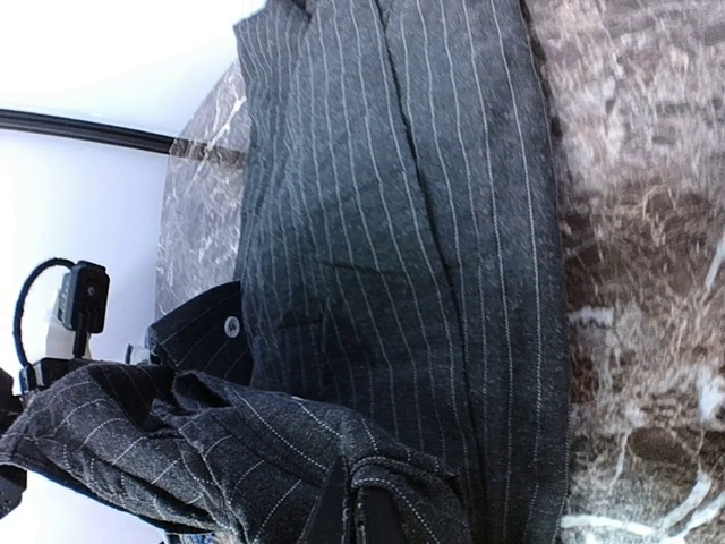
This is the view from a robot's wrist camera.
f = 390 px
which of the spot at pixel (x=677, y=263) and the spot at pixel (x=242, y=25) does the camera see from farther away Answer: spot at pixel (x=242, y=25)
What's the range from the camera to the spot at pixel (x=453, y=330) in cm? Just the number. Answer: 13.7
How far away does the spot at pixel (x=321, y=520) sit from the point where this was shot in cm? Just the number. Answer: 6.3
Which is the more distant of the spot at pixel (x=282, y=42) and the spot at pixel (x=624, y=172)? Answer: spot at pixel (x=282, y=42)
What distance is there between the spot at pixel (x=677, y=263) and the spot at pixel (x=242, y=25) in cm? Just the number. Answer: 34.5
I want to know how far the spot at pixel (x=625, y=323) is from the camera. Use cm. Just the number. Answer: 9.7
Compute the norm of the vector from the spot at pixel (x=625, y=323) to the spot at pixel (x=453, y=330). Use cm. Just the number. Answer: 6.1
